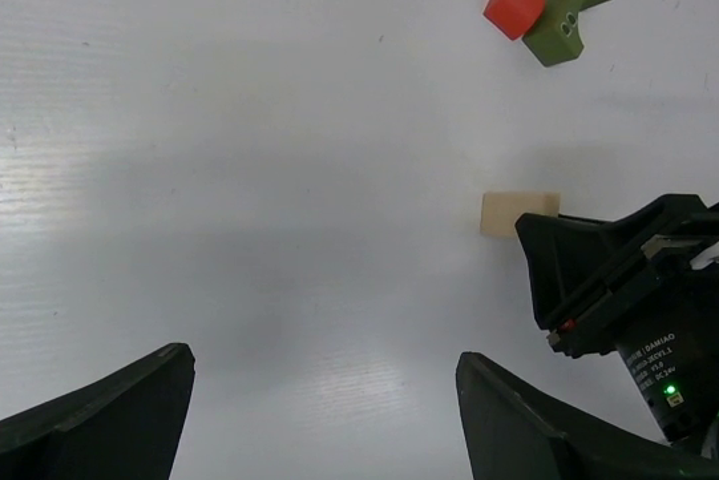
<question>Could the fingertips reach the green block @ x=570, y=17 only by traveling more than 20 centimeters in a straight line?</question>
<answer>yes</answer>
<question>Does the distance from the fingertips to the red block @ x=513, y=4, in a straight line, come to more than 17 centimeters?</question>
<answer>yes</answer>
